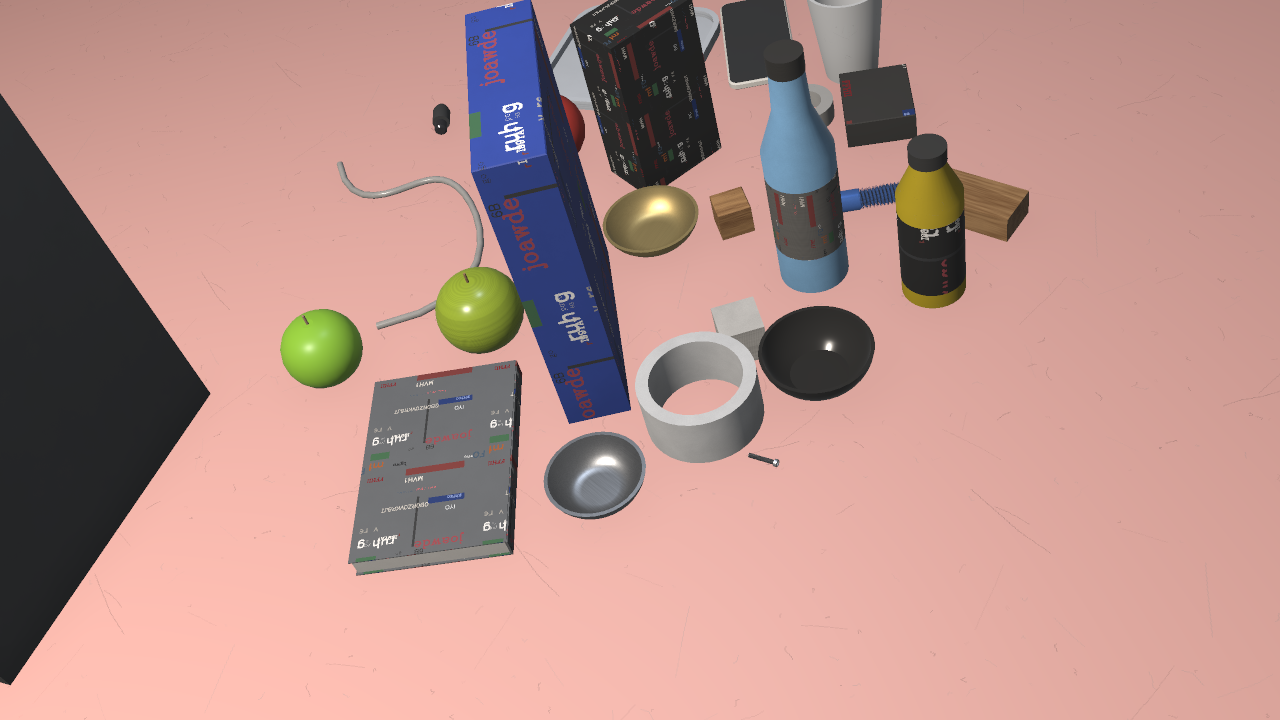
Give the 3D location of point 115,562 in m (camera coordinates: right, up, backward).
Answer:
(-0.437, -0.169, -1.074)

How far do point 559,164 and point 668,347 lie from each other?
0.189 metres

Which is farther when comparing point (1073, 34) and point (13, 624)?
point (1073, 34)

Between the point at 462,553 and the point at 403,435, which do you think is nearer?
the point at 462,553

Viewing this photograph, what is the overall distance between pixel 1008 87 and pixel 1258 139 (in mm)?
229

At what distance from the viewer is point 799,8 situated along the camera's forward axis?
139.8 centimetres

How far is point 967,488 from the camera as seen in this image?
37.55 inches

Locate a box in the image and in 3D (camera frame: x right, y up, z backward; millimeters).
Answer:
[648,87], at (8, 246, -1165)

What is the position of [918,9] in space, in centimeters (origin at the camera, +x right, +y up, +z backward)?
(29.2, 36.8, -135.3)

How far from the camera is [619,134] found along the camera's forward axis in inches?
47.57

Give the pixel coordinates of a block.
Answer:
(740, 323)

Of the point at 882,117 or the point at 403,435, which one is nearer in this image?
the point at 403,435

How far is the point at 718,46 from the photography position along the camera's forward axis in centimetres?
138.2

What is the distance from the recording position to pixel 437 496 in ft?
3.369

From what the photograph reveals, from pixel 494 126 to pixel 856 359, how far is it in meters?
0.353

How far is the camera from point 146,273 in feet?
4.340

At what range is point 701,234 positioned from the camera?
119.3 cm

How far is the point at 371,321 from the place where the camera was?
1.206 meters

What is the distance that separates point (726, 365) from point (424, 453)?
0.847ft
